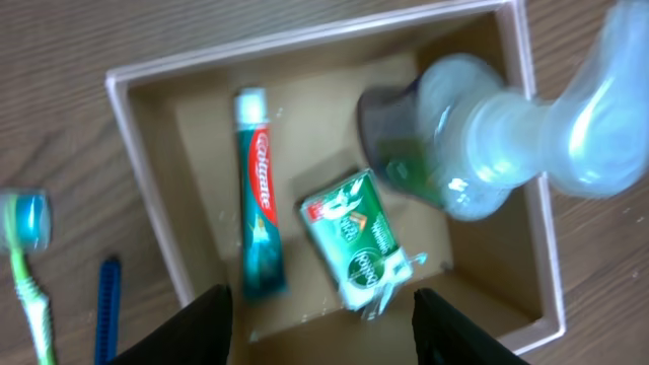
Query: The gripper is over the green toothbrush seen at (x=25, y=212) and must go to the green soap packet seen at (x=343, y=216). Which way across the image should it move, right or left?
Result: Right
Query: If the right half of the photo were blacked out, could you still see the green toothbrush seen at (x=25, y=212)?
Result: Yes
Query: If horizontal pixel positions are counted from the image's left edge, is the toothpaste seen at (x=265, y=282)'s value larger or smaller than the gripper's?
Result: Smaller
